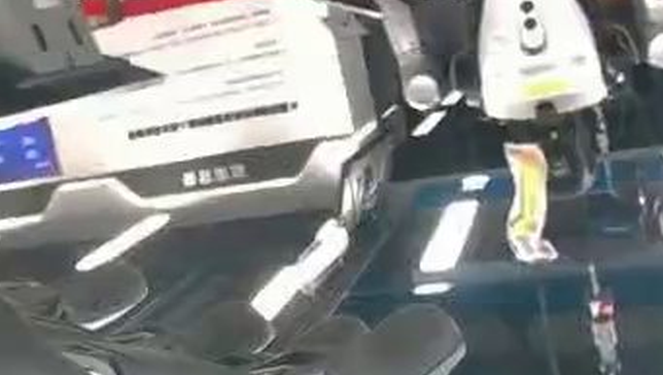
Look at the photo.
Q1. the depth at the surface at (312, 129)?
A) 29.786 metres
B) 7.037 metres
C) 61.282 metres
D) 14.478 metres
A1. B)

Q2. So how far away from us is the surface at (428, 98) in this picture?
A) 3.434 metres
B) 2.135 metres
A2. B)

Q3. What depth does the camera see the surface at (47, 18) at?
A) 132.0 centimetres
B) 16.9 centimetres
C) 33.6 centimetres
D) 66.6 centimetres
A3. A)

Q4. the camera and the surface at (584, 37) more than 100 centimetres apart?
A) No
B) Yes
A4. B)

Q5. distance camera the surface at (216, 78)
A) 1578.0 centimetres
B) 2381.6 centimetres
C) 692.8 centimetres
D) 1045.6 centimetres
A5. C)

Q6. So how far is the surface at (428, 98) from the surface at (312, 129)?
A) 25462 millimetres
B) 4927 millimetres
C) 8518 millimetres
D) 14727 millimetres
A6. B)

